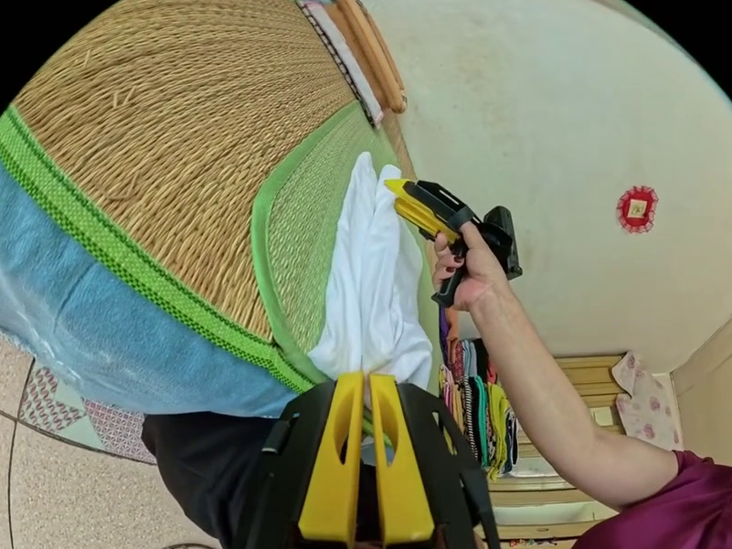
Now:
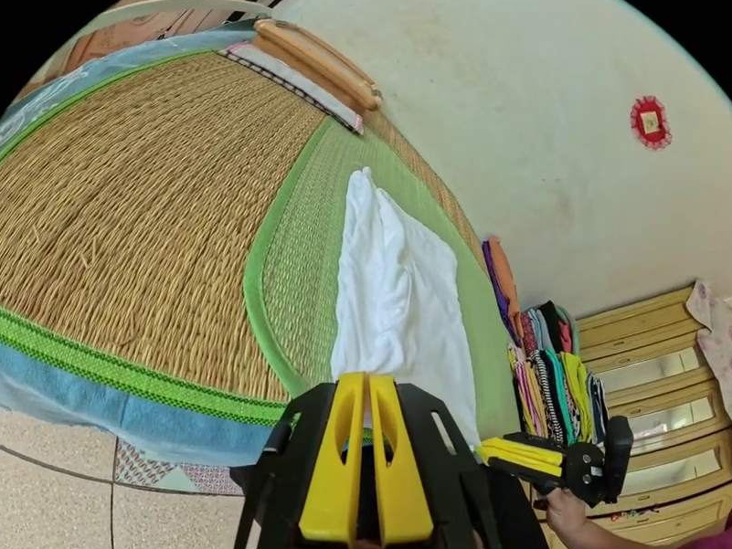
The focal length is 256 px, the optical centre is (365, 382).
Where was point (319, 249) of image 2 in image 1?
[322, 208]
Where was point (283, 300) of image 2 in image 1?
[285, 236]
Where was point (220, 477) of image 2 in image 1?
[131, 436]
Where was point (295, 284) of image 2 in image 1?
[298, 228]
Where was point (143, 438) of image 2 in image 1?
[81, 339]
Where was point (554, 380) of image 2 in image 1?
[477, 406]
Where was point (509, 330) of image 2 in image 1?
[444, 353]
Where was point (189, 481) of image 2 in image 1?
[96, 436]
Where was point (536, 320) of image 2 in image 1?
[468, 351]
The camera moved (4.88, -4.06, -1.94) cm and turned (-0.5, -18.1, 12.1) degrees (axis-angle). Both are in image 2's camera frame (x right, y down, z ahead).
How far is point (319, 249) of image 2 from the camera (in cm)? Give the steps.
Match in image 1: (322, 208)
Lens distortion: too large to triangulate
Depth ≈ 29.7 cm
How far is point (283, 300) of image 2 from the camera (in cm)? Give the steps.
Match in image 1: (285, 236)
Lens distortion: too large to triangulate
Depth ≈ 23.7 cm
